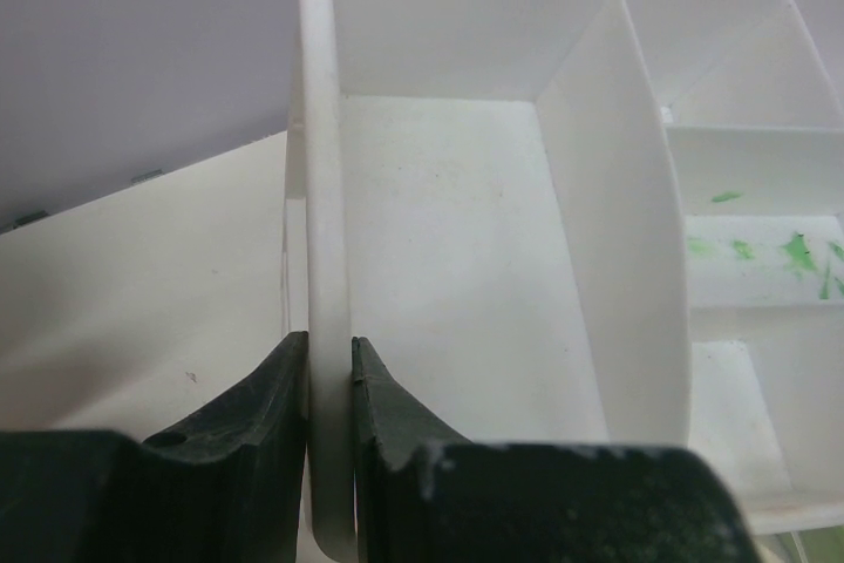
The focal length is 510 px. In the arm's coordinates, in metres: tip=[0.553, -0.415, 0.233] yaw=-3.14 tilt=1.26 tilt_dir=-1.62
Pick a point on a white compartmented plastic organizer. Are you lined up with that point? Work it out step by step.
White compartmented plastic organizer: at (567, 161)
Spot straight below the gripper: (331, 345)
Error right in the image ≈ 0.081 m
Error up in the image ≈ 0.068 m
Image right, in the arm's axes = (cos(yaw), sin(yaw)) = (cos(-3.14), sin(-3.14)) = (-1.000, -0.002)
Image up, in the arm's axes = (-sin(yaw), cos(yaw)) = (0.002, -1.000)
Move = error right × image right + error up × image up = 0.081 × (-1.000, -0.002) + 0.068 × (0.002, -1.000) = (-0.081, -0.068) m
New position = tip + move = (0.553, -0.415) + (-0.081, -0.068) = (0.472, -0.483) m
Distance to move = √((-0.081)² + (-0.068)²) = 0.106 m
Lined up (within 0.02 m)? 0.106 ≥ 0.02, so no
